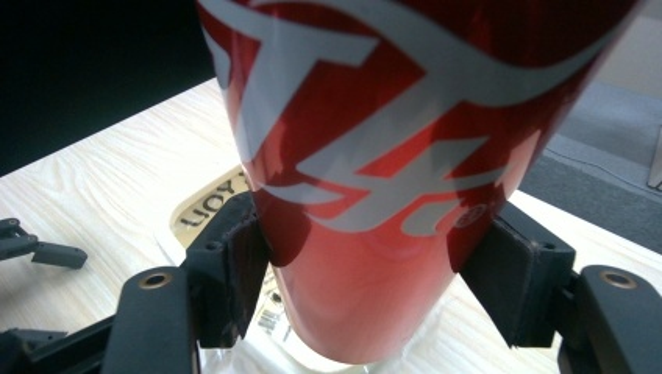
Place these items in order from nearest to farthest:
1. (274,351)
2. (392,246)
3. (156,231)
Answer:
(392,246), (274,351), (156,231)

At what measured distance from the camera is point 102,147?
0.47 m

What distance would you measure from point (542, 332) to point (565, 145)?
5.609 ft

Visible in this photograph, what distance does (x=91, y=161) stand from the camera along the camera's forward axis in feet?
1.47

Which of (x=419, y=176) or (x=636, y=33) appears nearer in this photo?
(x=419, y=176)

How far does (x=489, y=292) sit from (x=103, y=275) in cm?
37.0

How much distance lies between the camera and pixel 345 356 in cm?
10.5

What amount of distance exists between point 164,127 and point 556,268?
1.740 feet

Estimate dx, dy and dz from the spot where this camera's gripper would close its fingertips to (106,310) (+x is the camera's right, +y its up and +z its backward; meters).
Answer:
(-0.215, -0.108, -0.198)

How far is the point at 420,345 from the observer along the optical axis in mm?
292

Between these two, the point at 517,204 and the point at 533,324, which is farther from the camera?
the point at 517,204

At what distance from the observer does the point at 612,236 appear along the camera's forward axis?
373mm

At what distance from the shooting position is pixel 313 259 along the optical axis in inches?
2.75

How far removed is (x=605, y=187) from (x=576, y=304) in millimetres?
1597

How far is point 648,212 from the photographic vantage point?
121.2cm

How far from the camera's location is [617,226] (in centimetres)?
117.3

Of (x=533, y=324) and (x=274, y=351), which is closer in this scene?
(x=533, y=324)

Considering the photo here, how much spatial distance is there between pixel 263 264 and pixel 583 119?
6.426 feet

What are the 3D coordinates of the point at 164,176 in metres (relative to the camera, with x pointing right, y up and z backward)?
(-0.209, 0.013, -0.428)

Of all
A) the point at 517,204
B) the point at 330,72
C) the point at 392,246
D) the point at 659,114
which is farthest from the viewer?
the point at 659,114

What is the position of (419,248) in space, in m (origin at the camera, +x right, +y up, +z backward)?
(0.017, -0.012, -0.064)

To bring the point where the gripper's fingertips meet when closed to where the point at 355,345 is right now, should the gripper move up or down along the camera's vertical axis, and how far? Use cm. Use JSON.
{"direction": "down", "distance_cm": 3.9}

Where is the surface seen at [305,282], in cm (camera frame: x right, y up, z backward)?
(-0.6, -2.2, -7.9)

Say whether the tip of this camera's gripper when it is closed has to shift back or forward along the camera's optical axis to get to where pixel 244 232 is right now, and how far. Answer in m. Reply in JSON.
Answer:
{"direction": "back", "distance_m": 0.033}

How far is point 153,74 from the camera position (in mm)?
869

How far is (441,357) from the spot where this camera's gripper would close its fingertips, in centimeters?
23.6
